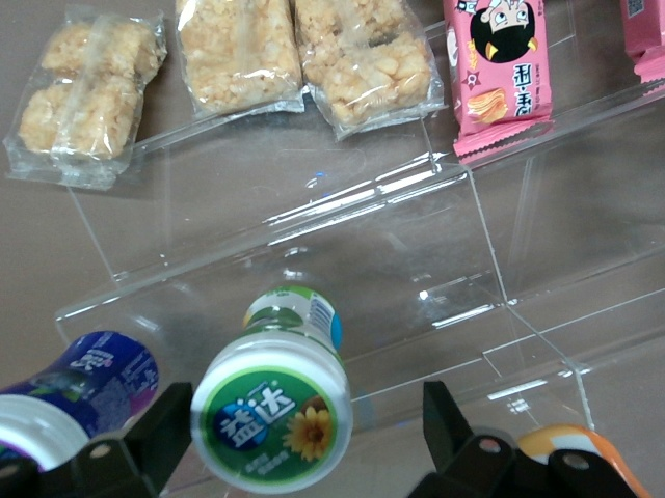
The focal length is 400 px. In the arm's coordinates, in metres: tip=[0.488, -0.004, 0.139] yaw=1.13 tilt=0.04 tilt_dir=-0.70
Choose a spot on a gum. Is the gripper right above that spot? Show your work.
Gum: at (272, 416)
Spot straight below the gripper: (311, 386)
Gap right in the image ≈ -0.011 m
Gap up in the image ≈ 0.002 m
Image right, in the arm's axes = (cos(yaw), sin(yaw)) = (cos(1.13), sin(1.13)) = (0.427, 0.904)
Image up, in the arm's axes = (-sin(yaw), cos(yaw)) = (-0.904, 0.427)
Move = gap right × image right + gap up × image up = -0.011 × (0.427, 0.904) + 0.002 × (-0.904, 0.427) = (-0.007, -0.009) m
Goal = tip + move = (0.488, -0.004) + (-0.007, -0.009) = (0.481, -0.013) m
Length of the move = √((-0.007)² + (-0.009)²) = 0.011 m
Lined up (within 0.02 m)? 0.011 < 0.02, so yes
